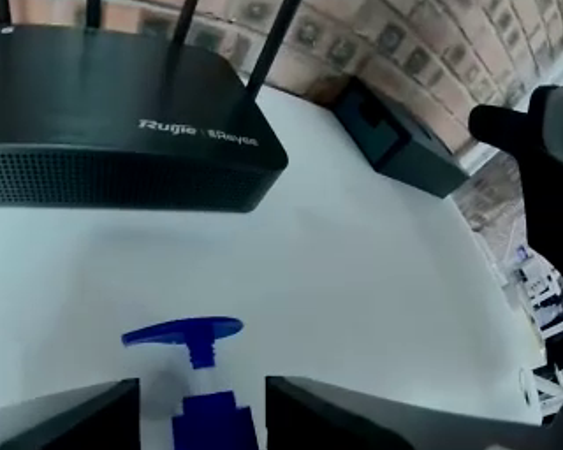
Query: The spot at pixel (78, 310) — depth? Use centimeters. Return JSON.
Result: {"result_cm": 8.9}
Query: Quick one: depth of the spot at pixel (354, 350)? Use centimeters. Return JSON.
Result: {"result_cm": 16.6}
Query: How far is the spot at pixel (171, 62) from me, looking through this camera? Use centimeters. Return JSON.
Result: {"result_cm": 17.4}
Query: Depth of the spot at pixel (145, 148) from the viewer? Use centimeters. Return JSON.
Result: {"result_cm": 10.8}
Query: What's the depth to the spot at pixel (255, 333)? Use centimeters. Return JSON.
Result: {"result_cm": 13.4}
